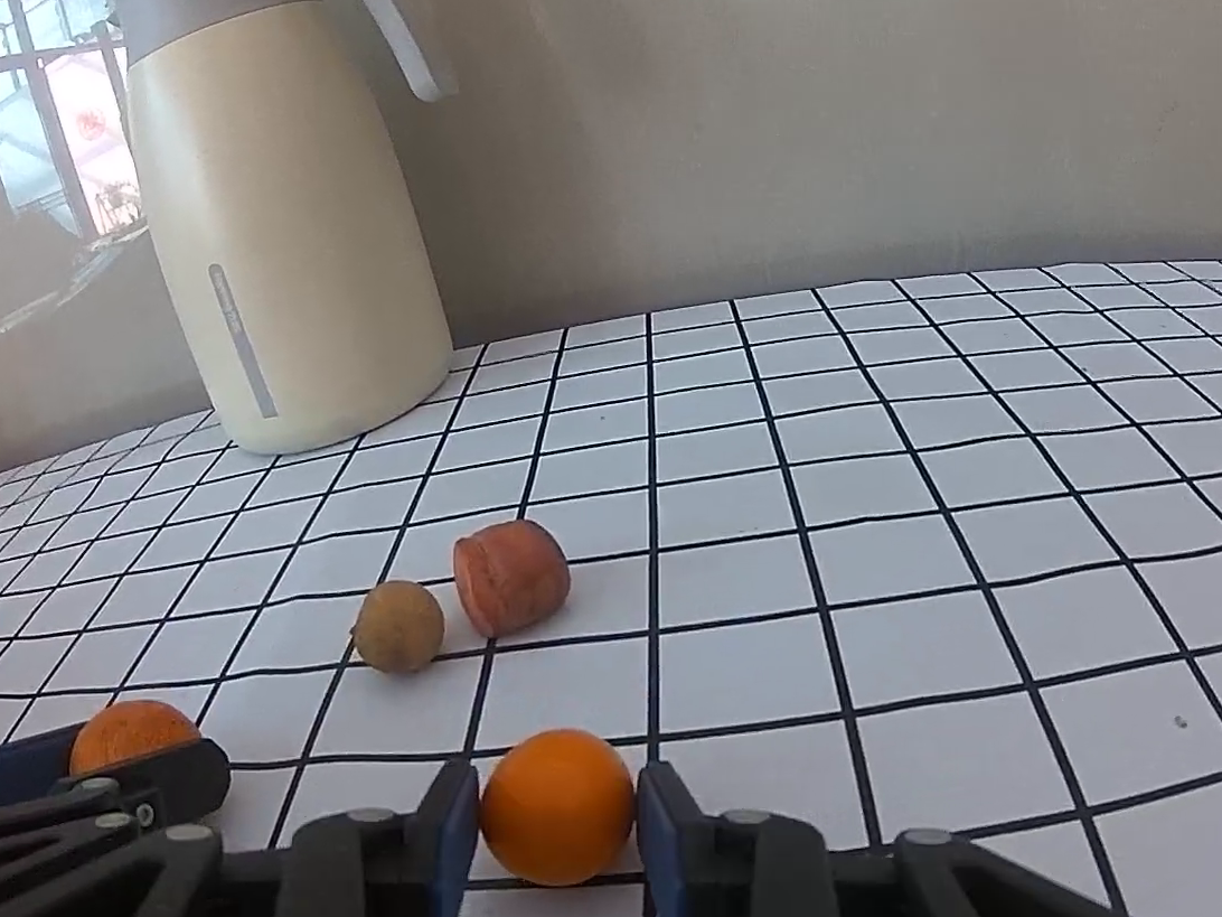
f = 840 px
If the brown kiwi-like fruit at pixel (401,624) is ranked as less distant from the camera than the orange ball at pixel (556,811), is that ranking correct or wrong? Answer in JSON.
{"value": "wrong"}

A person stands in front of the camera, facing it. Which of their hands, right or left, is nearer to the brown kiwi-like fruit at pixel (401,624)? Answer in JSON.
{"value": "right"}

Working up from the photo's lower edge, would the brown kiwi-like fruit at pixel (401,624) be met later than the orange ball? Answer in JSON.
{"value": "yes"}

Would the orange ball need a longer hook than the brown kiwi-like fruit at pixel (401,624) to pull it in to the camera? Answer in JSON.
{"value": "no"}

